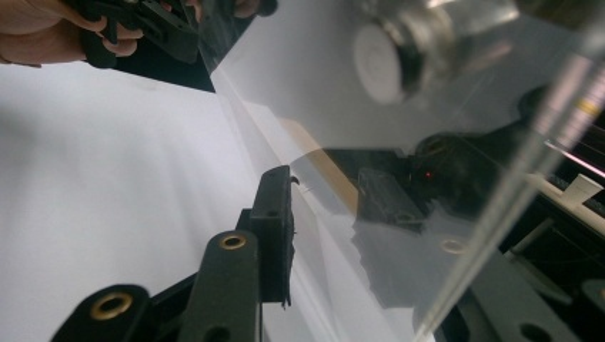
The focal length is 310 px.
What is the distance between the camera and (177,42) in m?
0.20

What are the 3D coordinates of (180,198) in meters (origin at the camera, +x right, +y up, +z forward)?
(-0.140, -0.032, 0.359)

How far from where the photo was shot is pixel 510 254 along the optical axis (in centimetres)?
144.4

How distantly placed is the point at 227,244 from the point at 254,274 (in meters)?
0.01

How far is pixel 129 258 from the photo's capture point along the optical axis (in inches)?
10.63

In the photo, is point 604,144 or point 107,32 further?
point 604,144

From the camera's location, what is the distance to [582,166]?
4.228 ft

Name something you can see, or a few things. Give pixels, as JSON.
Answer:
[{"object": "plate", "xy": [400, 143]}]

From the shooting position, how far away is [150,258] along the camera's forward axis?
0.28 m

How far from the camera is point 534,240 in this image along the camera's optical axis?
140.0 centimetres

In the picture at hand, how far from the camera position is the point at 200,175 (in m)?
0.41

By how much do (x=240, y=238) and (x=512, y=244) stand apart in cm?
177.6

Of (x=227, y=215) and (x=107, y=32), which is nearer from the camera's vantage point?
(x=107, y=32)

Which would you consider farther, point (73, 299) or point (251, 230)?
point (73, 299)

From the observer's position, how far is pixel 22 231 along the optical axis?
248 mm

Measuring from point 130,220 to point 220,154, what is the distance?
0.19 metres

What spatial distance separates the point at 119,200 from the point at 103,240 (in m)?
0.05

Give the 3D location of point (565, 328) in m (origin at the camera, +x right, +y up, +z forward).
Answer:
(0.041, -0.025, 0.048)
